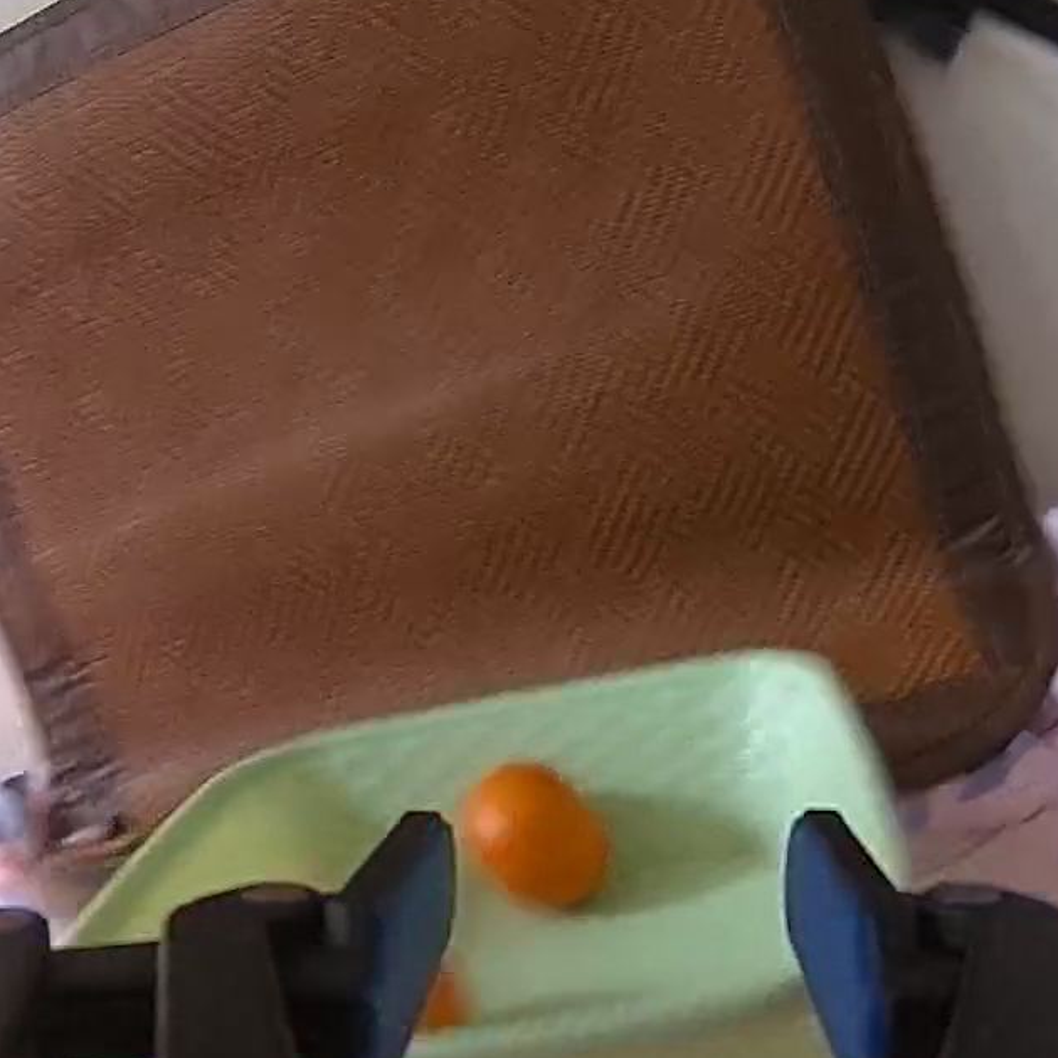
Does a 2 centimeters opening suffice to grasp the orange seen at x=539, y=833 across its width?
no
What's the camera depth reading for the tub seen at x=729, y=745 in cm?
32.3 centimeters
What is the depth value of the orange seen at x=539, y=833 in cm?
31.5 centimeters
